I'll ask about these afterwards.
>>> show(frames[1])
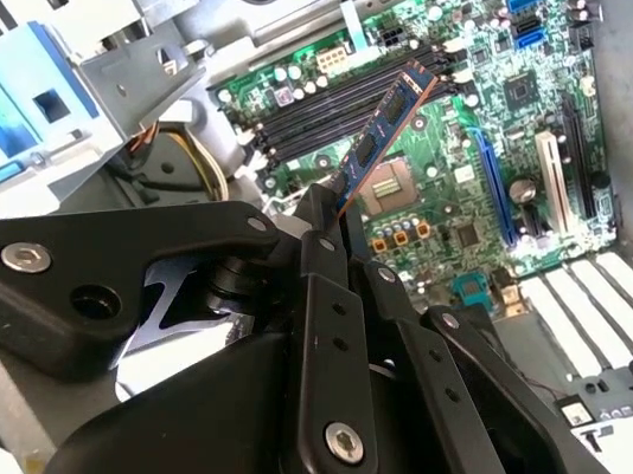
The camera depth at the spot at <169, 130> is 33.4 centimetres.
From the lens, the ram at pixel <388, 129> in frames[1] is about 13.8 centimetres away.
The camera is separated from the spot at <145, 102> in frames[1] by 22.4 centimetres.
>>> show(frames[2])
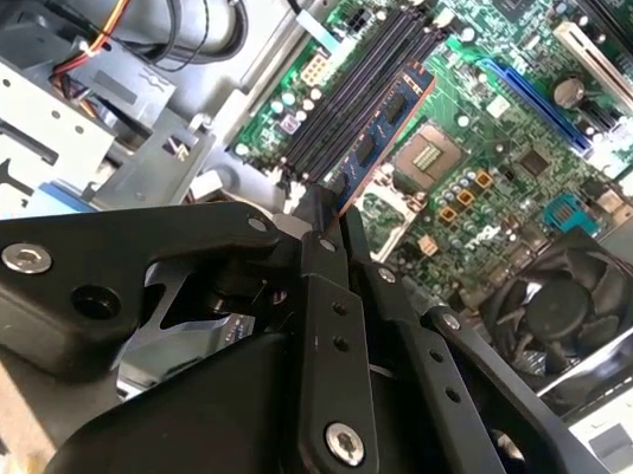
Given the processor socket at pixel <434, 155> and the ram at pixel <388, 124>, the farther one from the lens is the processor socket.
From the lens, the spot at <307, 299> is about 9.0 centimetres away.
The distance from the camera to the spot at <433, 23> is 29.3 centimetres.
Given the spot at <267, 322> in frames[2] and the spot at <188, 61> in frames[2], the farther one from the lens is the spot at <188, 61> in frames[2].
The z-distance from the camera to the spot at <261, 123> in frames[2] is 33.4 centimetres.
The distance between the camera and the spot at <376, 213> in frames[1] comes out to 37.0 centimetres.
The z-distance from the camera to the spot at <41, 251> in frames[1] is 7.3 centimetres.
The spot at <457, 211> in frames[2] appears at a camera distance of 37.0 centimetres.
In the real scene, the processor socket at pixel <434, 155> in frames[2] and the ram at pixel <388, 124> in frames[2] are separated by 21.1 centimetres, point to point.
